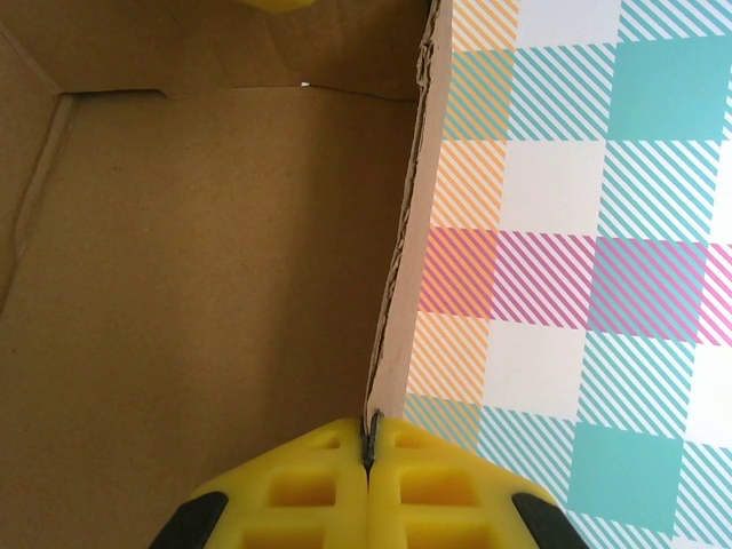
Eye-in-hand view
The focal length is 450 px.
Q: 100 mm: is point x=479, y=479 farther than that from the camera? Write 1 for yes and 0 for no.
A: 0
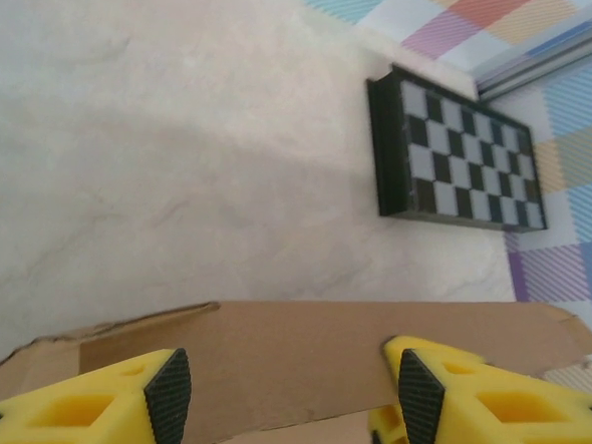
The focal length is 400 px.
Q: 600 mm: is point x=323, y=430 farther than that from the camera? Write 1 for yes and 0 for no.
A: 0
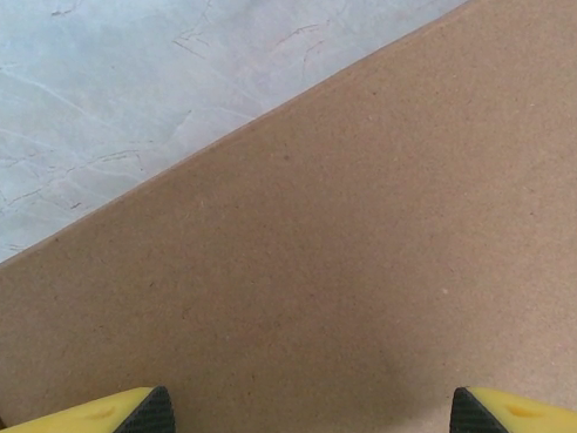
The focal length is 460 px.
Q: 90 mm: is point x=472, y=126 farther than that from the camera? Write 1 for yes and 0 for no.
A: 1
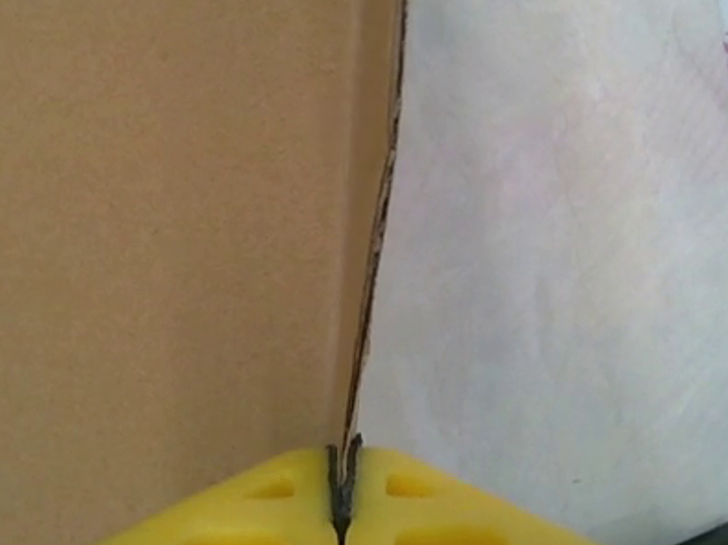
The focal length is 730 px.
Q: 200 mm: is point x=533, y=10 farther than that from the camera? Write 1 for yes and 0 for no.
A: 1
